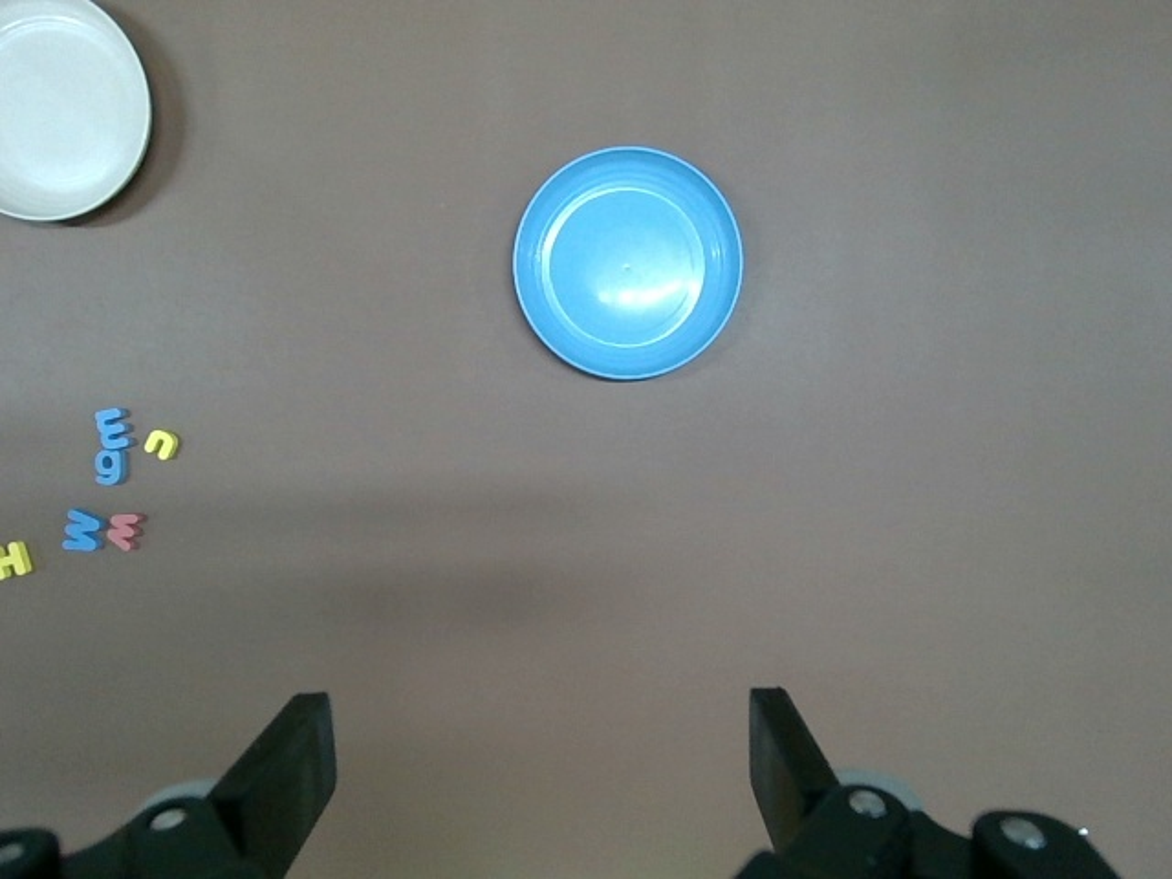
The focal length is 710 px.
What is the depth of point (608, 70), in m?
0.616
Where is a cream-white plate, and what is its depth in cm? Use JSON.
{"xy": [75, 96], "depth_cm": 61.9}
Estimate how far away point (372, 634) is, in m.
0.660
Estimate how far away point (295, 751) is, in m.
0.129
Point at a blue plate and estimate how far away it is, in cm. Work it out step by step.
Position in the image: (629, 257)
Edge pixels: (628, 147), (628, 378)
Size in pixels = 378 - 147 = 231 px
Physical size ~ 19.6 cm
Depth = focal length * physical size / size in pixels = 710 * 19.6 / 231 = 60.2 cm
